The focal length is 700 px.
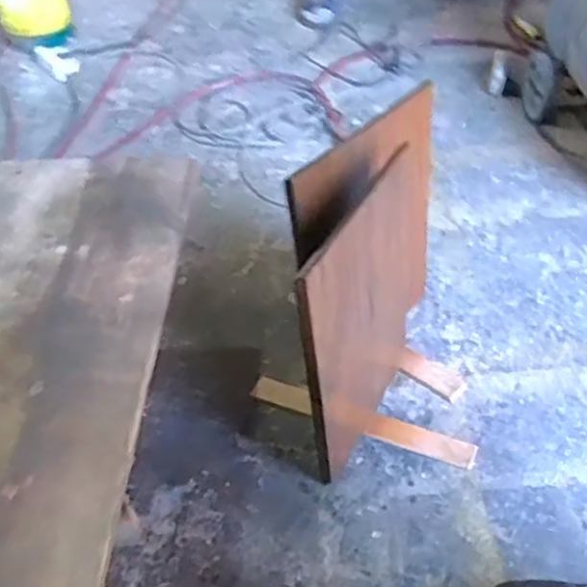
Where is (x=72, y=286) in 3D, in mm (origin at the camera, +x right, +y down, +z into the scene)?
(-213, 0, 738)

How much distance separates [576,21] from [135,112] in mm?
1043

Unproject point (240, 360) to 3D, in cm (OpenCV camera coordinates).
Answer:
(-8.2, 11.4, 116.3)

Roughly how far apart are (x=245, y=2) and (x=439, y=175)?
3.188ft

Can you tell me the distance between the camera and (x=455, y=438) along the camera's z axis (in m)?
1.03

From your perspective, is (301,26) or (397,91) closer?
(397,91)

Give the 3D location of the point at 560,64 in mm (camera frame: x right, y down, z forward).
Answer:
(618, -516, 1641)

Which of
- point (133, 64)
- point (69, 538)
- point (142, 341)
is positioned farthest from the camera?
point (133, 64)

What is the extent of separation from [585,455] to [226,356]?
598 millimetres

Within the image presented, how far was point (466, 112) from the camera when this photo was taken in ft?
5.81

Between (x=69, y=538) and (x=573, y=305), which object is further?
(x=573, y=305)

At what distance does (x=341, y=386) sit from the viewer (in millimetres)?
1086

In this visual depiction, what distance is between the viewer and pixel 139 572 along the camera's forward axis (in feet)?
3.06

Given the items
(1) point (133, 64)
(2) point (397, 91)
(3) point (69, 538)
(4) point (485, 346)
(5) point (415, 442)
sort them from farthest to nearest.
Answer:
(1) point (133, 64) → (2) point (397, 91) → (4) point (485, 346) → (5) point (415, 442) → (3) point (69, 538)

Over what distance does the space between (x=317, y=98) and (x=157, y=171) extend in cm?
102.9

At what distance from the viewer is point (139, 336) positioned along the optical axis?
0.67m

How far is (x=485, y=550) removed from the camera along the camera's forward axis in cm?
89.0

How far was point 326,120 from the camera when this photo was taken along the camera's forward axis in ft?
5.73

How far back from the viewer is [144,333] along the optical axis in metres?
0.67

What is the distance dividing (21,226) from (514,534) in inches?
28.29

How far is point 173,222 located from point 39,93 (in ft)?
4.33

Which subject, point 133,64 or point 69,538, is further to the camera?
point 133,64

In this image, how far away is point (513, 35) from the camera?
6.458ft
